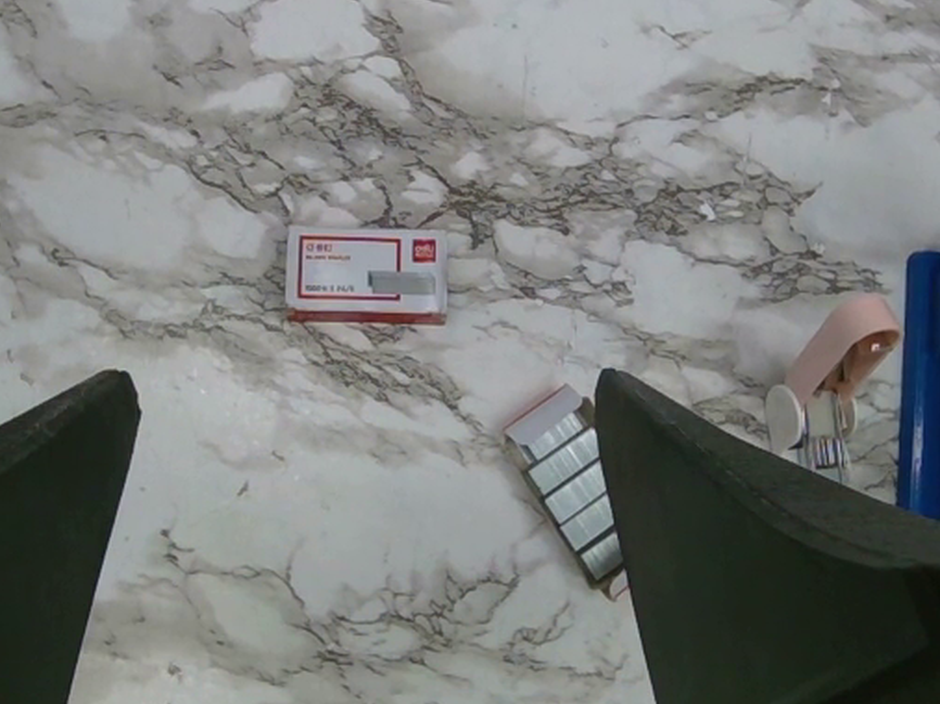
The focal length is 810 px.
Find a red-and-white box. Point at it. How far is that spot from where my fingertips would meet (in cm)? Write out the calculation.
Where the fingertips would meet: pixel (362, 389), depth ≈ 14.9 cm
Red-and-white box: pixel (364, 273), depth ≈ 33.7 cm
Ahead = object depth − fingertip depth = 33.7 − 14.9 = 18.8 cm
Right of the fingertips ≈ -0.9 cm
Down from the fingertips ≈ -2.5 cm
Total distance = √(ahead² + right² + down²) = √(18.8² + (-0.9)² + (-2.5)²) = 19.0 cm
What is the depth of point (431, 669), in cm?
32.7
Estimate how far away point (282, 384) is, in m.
0.343
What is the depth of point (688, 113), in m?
0.378
